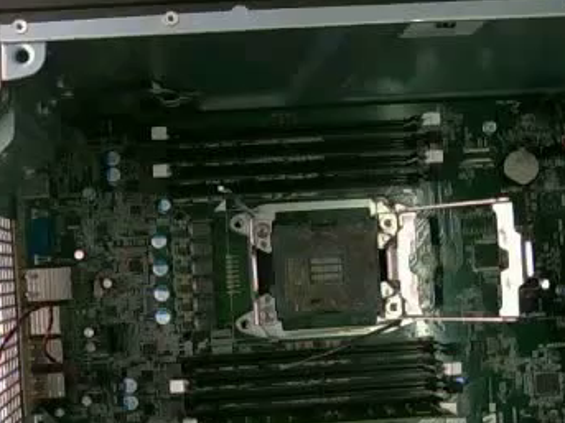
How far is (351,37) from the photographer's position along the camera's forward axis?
0.808 feet

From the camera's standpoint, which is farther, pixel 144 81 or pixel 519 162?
pixel 519 162

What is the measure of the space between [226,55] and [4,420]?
0.18 meters

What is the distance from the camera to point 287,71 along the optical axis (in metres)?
0.30

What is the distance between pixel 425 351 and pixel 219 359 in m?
0.12

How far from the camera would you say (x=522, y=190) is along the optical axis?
0.40 m

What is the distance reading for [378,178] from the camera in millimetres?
379

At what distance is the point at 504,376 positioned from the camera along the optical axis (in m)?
0.38

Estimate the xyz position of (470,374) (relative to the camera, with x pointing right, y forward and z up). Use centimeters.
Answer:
(10.5, 37.9, -9.2)

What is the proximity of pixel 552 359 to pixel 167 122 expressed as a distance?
0.26 m

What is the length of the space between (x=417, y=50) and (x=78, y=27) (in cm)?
14.3

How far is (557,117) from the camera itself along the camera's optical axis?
402mm

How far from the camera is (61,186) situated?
352mm

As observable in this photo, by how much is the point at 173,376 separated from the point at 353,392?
100 millimetres

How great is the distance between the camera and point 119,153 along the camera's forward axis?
1.172 feet

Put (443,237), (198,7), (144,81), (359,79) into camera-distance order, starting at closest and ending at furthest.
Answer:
(198,7)
(144,81)
(359,79)
(443,237)

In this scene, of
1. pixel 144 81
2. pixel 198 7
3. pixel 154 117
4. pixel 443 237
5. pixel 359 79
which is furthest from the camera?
pixel 443 237

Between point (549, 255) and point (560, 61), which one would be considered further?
point (549, 255)

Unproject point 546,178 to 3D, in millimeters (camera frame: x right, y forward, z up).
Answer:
(149, 398, 18)

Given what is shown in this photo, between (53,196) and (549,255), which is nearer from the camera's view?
(53,196)

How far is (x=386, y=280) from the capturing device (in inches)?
14.62

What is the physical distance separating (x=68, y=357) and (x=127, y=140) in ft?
0.41

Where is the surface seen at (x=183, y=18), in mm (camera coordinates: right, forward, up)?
(-33, 218, 64)
